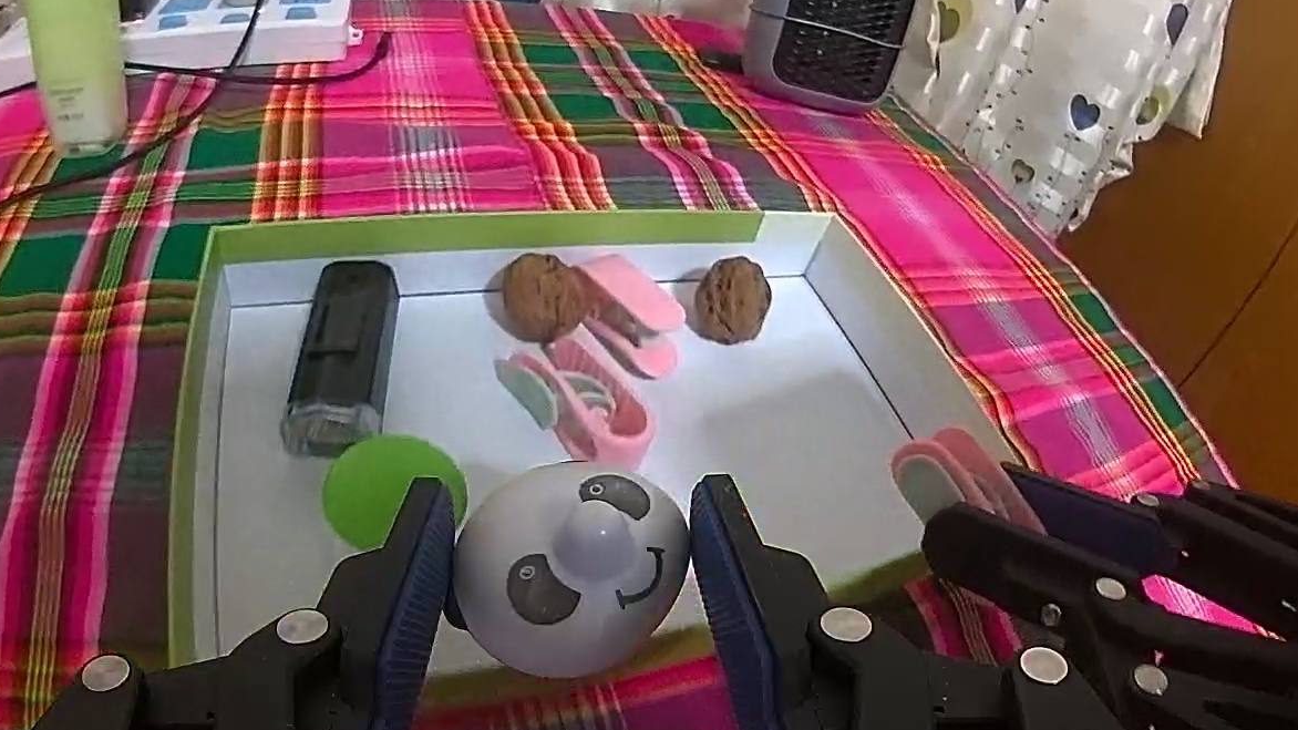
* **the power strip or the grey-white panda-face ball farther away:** The power strip
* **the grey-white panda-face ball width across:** 3.9 centimetres
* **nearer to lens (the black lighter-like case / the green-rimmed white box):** The black lighter-like case
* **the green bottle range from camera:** 22.1 centimetres
